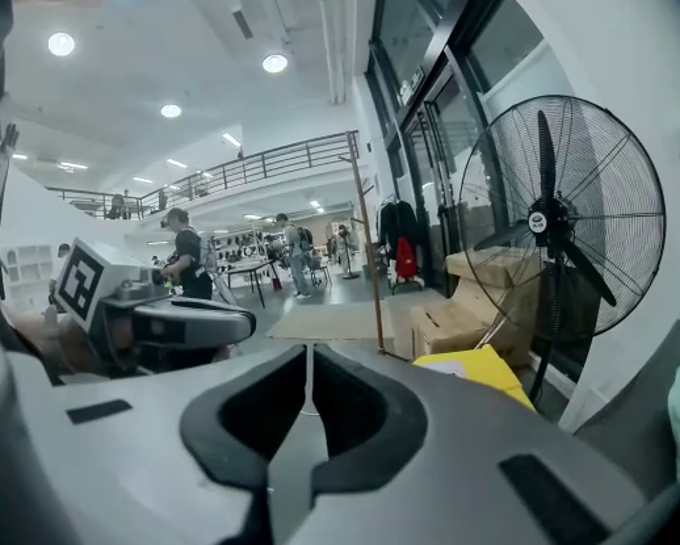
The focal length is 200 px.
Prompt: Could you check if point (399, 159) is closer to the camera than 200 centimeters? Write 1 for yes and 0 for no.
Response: 0

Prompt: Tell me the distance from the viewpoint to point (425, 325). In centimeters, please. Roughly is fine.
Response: It's 122 centimeters away.

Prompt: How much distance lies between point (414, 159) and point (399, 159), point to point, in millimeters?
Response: It's about 812 millimeters.

